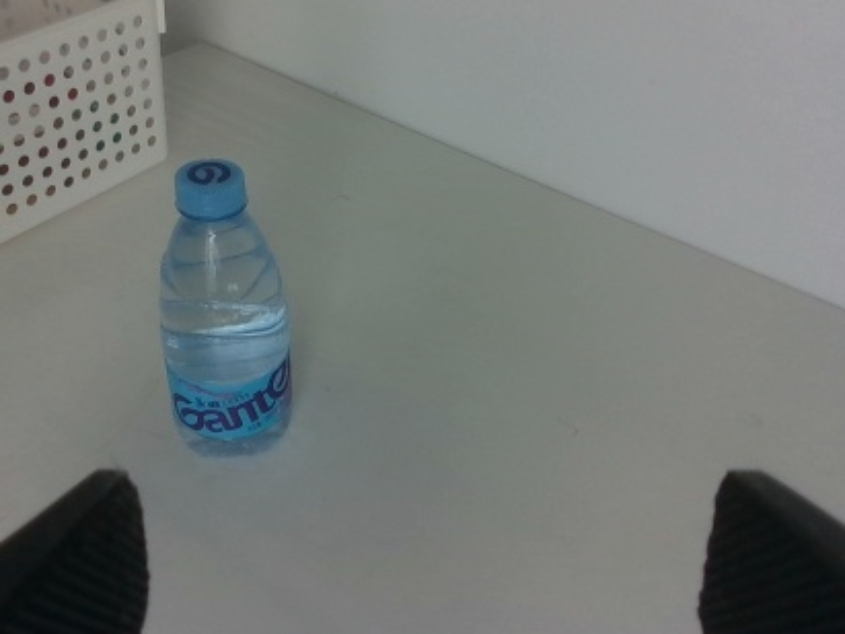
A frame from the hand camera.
Where is the bottle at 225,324 vertically in the frame compared to the cap at 210,180, up or down?
Answer: Down
In this gripper camera view, is the cap at 210,180 narrow enough to fit between fingers that open to 6.7 cm? Yes or no?
Answer: Yes
